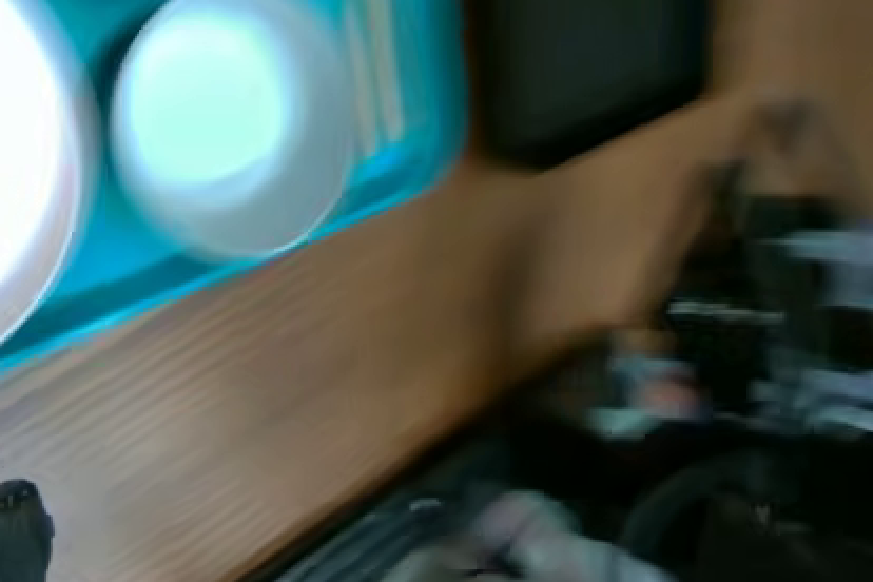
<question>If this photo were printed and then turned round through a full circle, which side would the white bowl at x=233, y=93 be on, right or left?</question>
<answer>left</answer>
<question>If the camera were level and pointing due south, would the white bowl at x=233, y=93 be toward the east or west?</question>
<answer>east</answer>
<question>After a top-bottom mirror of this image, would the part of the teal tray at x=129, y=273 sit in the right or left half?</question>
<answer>left</answer>
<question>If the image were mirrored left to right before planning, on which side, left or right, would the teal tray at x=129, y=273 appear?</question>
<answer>right</answer>
